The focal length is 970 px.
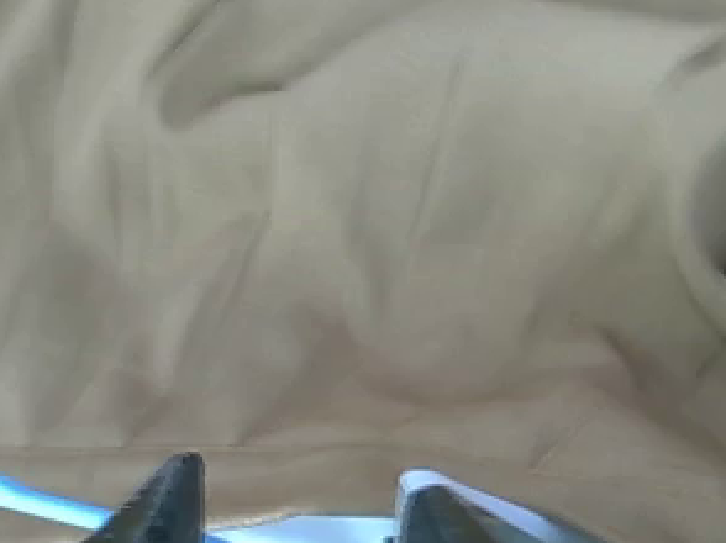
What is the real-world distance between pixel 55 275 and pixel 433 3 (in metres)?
0.16

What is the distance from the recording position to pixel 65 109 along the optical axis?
0.34m

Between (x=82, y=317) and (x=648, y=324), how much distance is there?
0.19 meters

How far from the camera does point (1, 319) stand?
1.170 feet

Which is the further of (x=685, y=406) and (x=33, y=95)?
(x=33, y=95)

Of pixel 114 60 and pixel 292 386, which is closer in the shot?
pixel 292 386

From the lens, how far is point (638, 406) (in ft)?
0.83

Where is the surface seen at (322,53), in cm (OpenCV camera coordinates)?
(-1.4, -7.1, 32.3)

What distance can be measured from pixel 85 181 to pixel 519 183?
0.508 feet

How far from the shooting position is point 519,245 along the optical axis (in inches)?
11.04

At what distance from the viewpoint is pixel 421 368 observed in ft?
0.93

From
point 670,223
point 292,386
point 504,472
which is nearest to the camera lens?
point 504,472

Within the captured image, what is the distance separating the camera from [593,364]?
0.26 meters

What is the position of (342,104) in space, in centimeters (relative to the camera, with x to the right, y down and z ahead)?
(-0.7, -5.1, 30.5)

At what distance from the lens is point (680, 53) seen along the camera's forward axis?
24.8cm

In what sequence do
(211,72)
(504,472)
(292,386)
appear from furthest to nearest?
(211,72)
(292,386)
(504,472)

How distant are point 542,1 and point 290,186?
92 millimetres

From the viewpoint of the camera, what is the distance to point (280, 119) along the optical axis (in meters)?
0.31

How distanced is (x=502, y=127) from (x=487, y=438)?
89 mm

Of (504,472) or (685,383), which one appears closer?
(504,472)

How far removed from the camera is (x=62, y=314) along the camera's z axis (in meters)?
0.35

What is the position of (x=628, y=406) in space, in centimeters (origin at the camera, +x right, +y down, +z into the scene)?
(6.8, 3.5, 25.2)

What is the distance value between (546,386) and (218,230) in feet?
0.41
